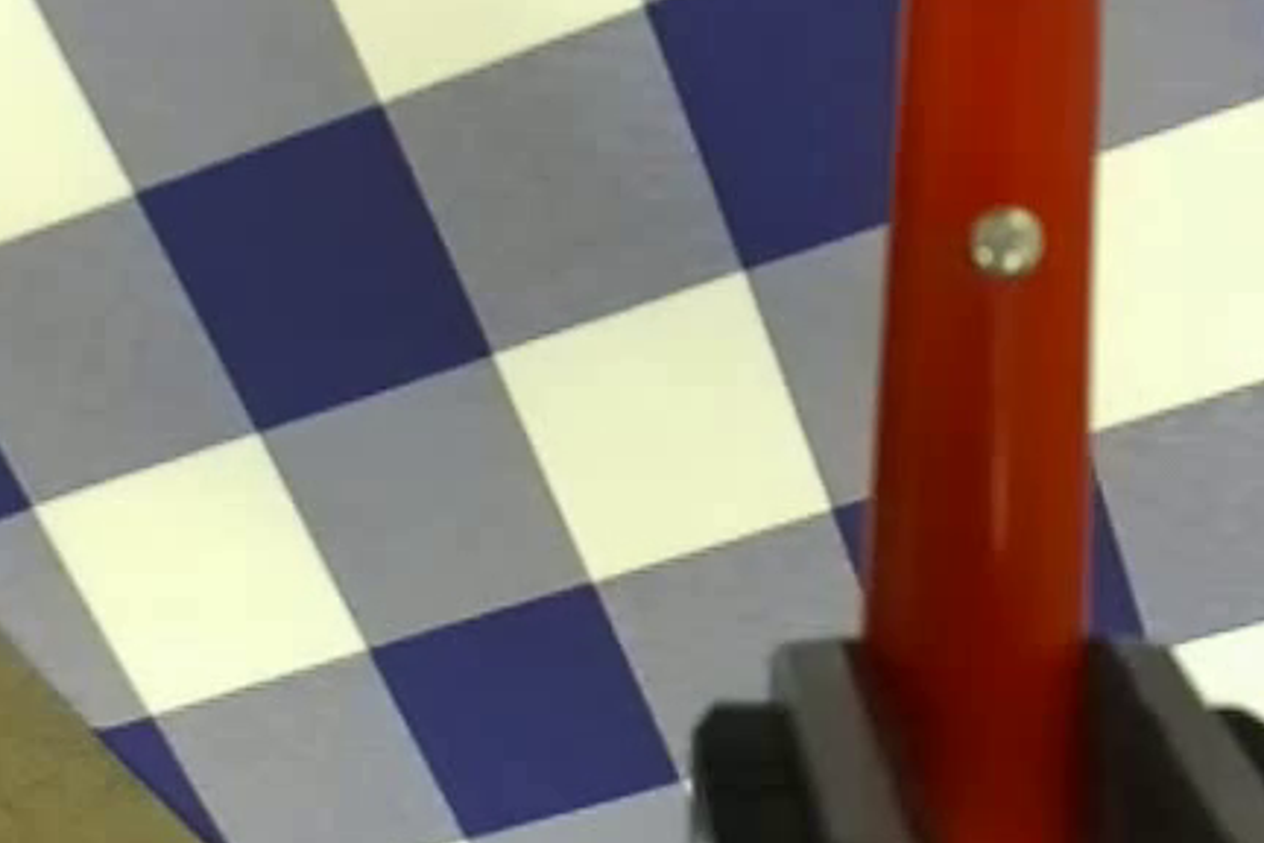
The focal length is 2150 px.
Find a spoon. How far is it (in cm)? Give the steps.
Position in the image: (993, 349)
Edges: (883, 270), (1091, 274)
Apparent size = √((1091 - 883)² + (274 - 270)²) = 208 px
Physical size ≈ 1.5 cm
Distance from the camera = focal length × physical size / apparent size = 2150 × 1.5 / 208 = 15.5 cm
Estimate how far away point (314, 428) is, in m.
0.342
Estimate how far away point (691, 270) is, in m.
0.323
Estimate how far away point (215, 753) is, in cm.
37.7
